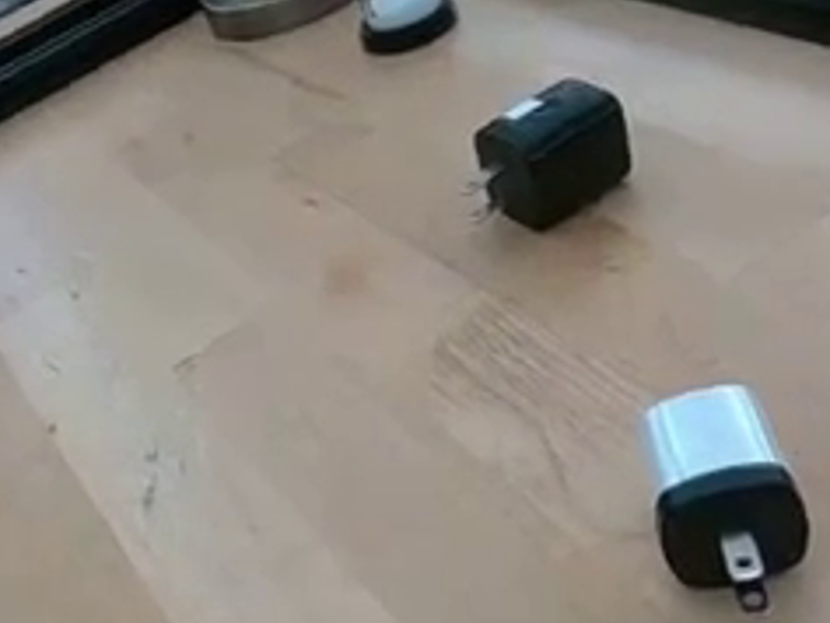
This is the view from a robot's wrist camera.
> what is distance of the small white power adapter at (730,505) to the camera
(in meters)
0.235 m.
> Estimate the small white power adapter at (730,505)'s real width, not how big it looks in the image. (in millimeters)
28 mm.
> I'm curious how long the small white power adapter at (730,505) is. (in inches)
2.0 in.
